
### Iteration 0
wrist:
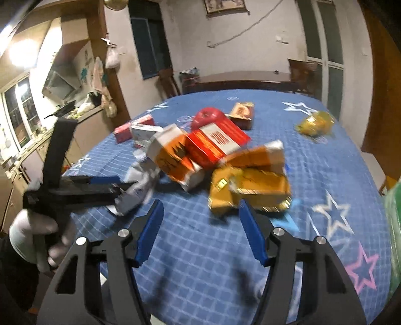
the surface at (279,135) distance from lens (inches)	11.3

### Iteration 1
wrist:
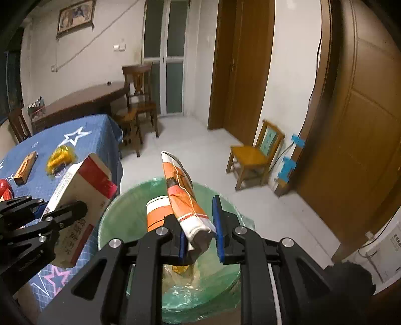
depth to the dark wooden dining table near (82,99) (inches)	32.9
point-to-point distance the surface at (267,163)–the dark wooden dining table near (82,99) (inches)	60.0
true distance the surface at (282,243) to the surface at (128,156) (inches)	64.1
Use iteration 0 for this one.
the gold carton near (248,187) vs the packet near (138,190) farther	packet

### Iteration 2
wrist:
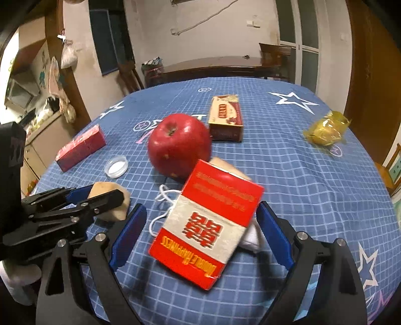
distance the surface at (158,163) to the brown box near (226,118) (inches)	4.9
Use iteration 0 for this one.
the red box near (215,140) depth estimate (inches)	8.7
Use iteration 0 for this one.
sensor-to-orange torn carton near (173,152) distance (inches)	7.9
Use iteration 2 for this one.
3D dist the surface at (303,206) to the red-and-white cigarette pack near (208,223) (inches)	4.2
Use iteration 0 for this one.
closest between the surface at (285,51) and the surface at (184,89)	surface at (285,51)
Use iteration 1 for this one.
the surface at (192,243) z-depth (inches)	2.8
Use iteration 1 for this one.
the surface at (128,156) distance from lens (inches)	57.7
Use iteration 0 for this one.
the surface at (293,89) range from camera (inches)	35.2
